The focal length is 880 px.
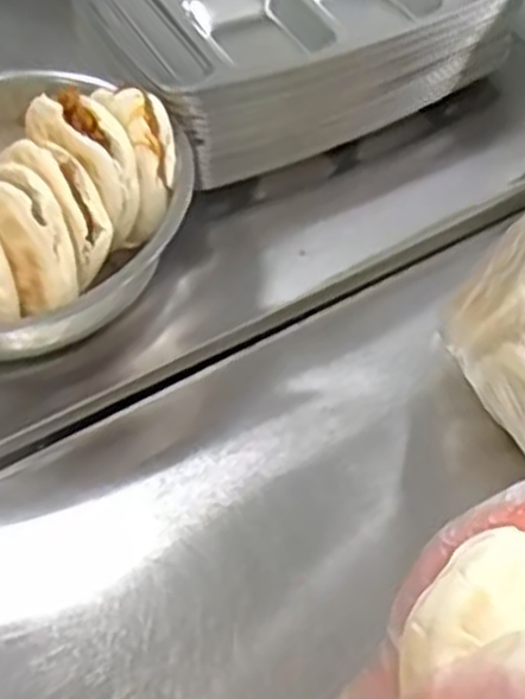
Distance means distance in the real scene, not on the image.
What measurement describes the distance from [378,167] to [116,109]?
27.2 cm

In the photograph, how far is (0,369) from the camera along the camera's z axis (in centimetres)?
67.1

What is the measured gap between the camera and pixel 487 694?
217 millimetres

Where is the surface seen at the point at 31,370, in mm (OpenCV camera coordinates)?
(-173, 17, 674)

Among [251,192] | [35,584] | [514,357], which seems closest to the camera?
[514,357]

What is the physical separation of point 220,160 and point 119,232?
120mm

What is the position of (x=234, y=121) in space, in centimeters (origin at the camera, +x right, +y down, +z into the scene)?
(-2.1, -17.8, 70.4)

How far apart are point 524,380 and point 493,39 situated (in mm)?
389

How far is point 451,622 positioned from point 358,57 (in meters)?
0.564

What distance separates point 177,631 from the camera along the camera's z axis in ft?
1.777

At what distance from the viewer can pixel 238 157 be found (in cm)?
72.8

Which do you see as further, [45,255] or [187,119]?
[187,119]

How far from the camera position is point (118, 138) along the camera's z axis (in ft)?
2.109

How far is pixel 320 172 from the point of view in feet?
2.578

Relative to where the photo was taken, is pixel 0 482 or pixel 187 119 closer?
pixel 0 482

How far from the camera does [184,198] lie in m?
0.633

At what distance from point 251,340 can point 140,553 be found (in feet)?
1.704

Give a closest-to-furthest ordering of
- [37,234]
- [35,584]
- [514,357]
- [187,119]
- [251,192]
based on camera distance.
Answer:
[514,357] → [37,234] → [187,119] → [251,192] → [35,584]

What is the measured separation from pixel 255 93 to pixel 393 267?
17.3cm

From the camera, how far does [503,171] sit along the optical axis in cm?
88.4

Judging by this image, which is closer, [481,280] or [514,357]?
[514,357]

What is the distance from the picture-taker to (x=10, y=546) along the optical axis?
100.2 centimetres

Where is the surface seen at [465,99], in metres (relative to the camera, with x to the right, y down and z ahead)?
(0.188, -0.231, 0.820)
